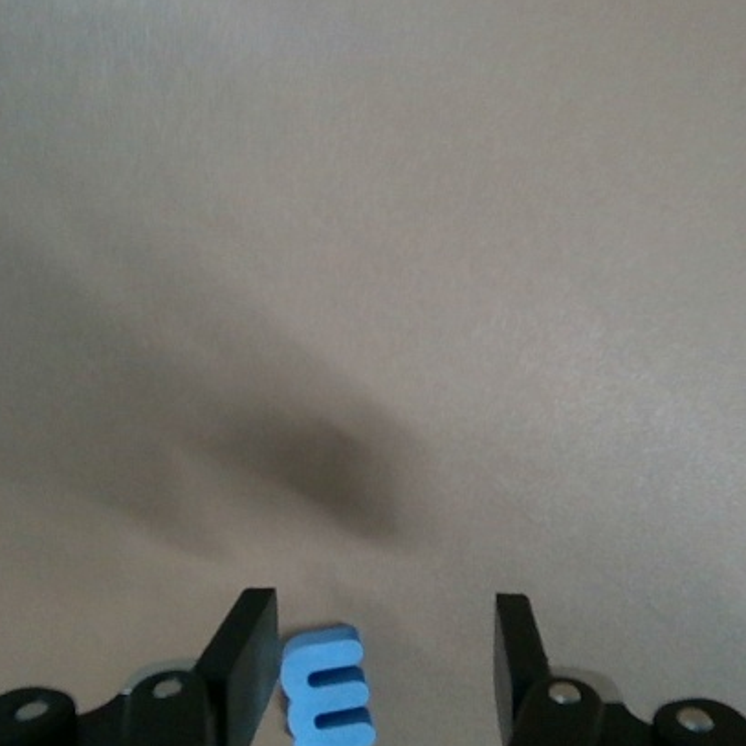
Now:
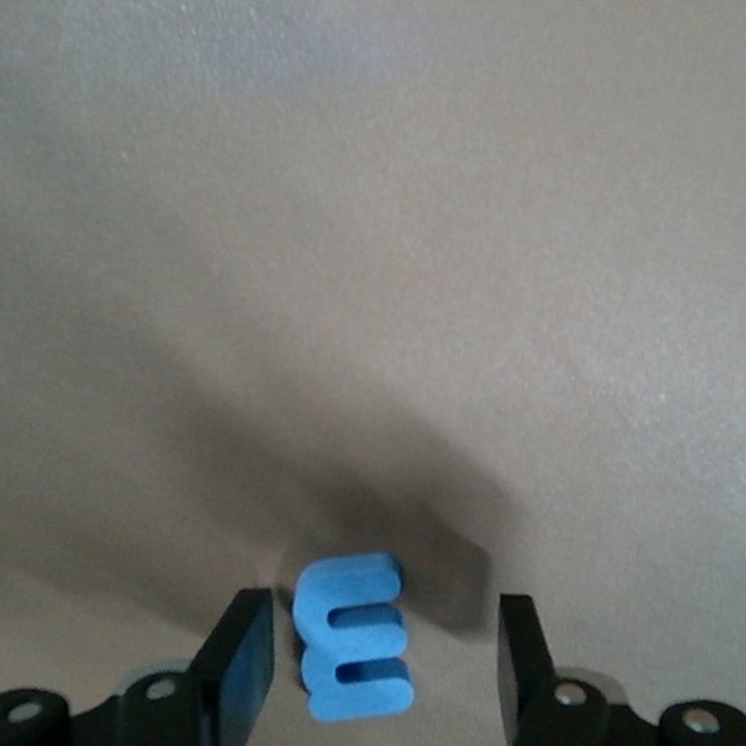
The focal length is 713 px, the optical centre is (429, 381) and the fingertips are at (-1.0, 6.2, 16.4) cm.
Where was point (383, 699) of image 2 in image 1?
[353, 739]
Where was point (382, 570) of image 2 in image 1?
[347, 641]
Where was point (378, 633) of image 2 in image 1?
[346, 689]
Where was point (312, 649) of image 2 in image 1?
[295, 704]
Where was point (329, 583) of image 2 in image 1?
[306, 654]
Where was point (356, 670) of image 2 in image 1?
[330, 718]
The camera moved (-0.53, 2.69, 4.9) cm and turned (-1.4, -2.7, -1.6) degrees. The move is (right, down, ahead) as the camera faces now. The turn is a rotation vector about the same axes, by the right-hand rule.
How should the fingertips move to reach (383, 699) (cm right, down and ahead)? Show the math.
Match in image 1: (353, 739)
Lens distortion: small, but there's too little parallax to triangulate reliably
Estimated depth ≈ 15.8 cm
Right of the camera = (x - centre x) × depth / focal length = (383 - 429) × 15.8 / 713 = -1.0 cm
Down from the camera = (y - centre y) × depth / focal length = (699 - 381) × 15.8 / 713 = 7.0 cm
Offset = (right, down, depth) - fingertips = (-1.0, 7.0, 15.8) - (-1.0, 6.2, 16.4) = (0.0, 0.8, -0.6) cm
Between the fingers? yes
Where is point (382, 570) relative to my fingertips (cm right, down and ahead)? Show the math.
Match in image 1: (347, 641)
Lens distortion: small
Corrected for the turn = (347, 641) rotated by (1.4, 2.7, 1.6) degrees = (375, 618)
Shift in y = 618 - 570 = 48 px
Pixels from centre = 618 - 381 = 237 px
Depth = (focal length × move down - pixels from centre × move ahead) / shift = (713 × 2.69 - 237 × 4.9) / 48 = (1917.97 - 1161.3) / 48 = 756.67 / 48 = 15.8 cm
Right of the camera = (x - centre x) × depth / focal length = (382 - 429) × 15.8 / 713 = -1.0 cm
Down from the camera = (y - centre y) × depth / focal length = (570 - 381) × 15.8 / 713 = 4.2 cm
Offset = (right, down, depth) - fingertips = (-1.0, 4.2, 15.8) - (-1.0, 6.2, 16.4) = (0.0, -2.0, -0.6) cm
Between the fingers? no
